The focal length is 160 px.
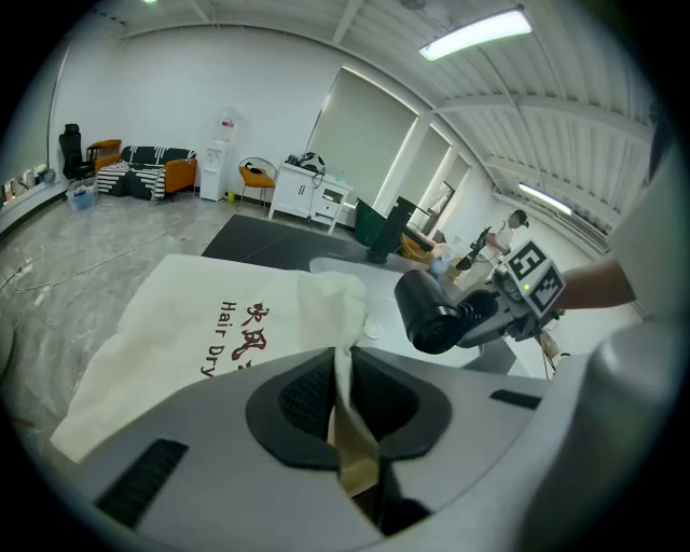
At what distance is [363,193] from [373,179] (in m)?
0.31

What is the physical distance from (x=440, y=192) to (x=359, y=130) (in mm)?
2390

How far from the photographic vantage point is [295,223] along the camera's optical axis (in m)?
2.29

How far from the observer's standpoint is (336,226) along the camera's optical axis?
9.595 feet

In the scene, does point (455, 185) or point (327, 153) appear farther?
point (455, 185)

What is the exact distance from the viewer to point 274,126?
174.1cm

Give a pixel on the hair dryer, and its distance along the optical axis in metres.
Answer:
(438, 312), 0.144 metres

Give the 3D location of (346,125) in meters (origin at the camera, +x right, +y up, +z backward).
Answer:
(0.076, 2.233, -2.017)

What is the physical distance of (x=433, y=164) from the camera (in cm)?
268.2

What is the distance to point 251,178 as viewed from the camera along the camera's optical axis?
1.70 metres

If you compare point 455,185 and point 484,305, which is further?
point 455,185

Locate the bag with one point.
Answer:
(206, 323)

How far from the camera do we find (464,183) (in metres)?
3.00

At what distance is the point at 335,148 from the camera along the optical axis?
2213 millimetres

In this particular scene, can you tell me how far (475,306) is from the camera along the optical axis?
226 millimetres

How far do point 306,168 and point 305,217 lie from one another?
670 millimetres

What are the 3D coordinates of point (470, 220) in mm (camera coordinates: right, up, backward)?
(3536, 1353, -3663)

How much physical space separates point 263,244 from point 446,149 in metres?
4.02

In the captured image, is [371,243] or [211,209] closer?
[211,209]
